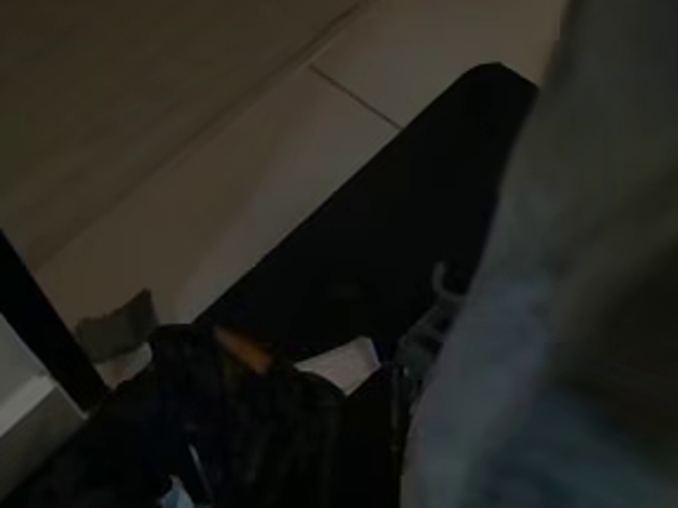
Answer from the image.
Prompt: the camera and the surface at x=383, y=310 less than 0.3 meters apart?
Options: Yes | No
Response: No

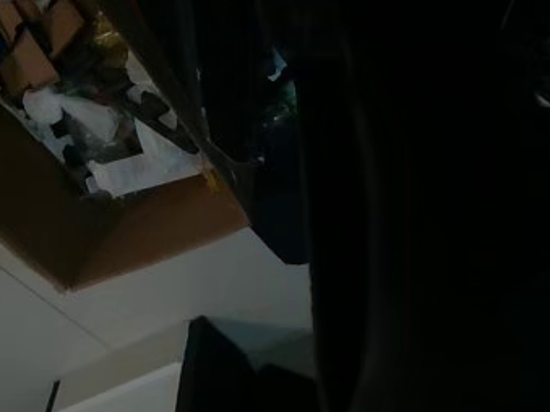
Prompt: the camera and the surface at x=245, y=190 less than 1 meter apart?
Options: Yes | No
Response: Yes

